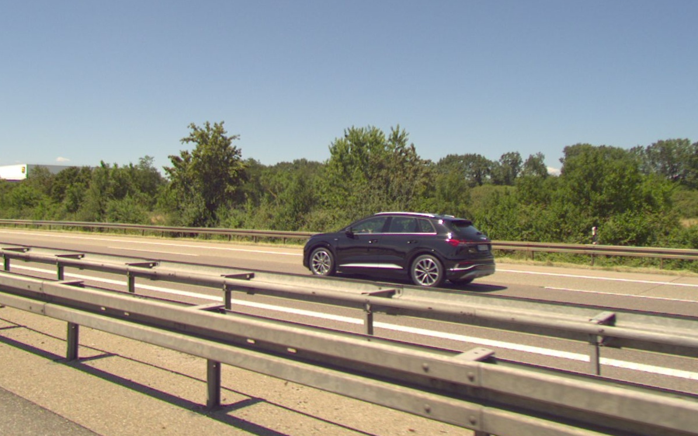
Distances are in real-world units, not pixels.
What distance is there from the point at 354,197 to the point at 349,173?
3.13 meters

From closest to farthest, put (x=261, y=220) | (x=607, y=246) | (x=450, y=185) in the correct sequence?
(x=607, y=246) < (x=450, y=185) < (x=261, y=220)

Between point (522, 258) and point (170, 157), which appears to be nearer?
point (522, 258)

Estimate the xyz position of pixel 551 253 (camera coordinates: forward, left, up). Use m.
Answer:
(11.07, -3.60, -0.60)

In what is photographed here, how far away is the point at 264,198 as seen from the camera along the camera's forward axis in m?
35.4

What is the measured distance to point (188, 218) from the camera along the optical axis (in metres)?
35.7

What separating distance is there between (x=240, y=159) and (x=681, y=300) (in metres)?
28.5

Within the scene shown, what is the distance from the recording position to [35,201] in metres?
53.8

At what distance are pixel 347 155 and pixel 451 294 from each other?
69.4ft

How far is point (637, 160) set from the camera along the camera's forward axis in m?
23.8

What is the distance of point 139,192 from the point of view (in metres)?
43.9

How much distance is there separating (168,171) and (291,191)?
32.3 feet

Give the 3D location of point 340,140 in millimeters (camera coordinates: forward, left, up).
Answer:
(35048, 540, 4552)

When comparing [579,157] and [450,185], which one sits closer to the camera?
[579,157]

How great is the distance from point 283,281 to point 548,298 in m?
5.57

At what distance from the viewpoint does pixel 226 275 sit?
14359 millimetres

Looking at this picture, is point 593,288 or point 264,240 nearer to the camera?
point 593,288

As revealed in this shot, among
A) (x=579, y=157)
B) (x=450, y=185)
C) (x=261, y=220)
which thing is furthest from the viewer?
(x=261, y=220)

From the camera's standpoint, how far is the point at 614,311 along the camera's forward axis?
10484 millimetres

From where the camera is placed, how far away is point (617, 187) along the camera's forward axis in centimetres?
2311

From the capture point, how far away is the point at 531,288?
1137 cm

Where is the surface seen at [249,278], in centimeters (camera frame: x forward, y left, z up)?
(1392, 242, -141)

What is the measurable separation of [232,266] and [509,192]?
46.3ft
